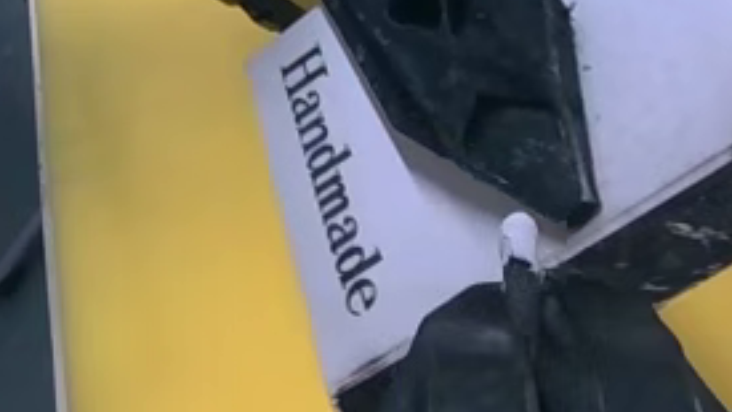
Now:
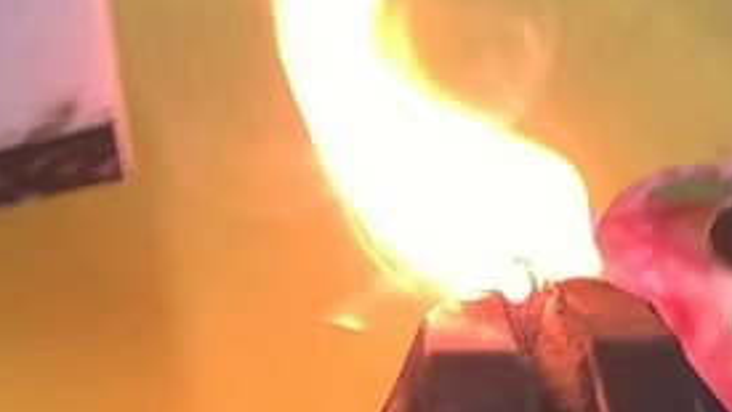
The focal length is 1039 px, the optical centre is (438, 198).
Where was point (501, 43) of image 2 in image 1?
out of view
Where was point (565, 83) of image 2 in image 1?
out of view
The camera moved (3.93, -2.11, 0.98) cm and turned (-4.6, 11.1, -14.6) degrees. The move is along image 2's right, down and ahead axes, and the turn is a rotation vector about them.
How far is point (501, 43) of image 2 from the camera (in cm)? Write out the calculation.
Match in image 1: out of view, so can't triangulate
Depth by eye ≈ 34.9 cm
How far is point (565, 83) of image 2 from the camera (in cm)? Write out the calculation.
Match in image 1: out of view, so can't triangulate
Depth by eye ≈ 34.3 cm
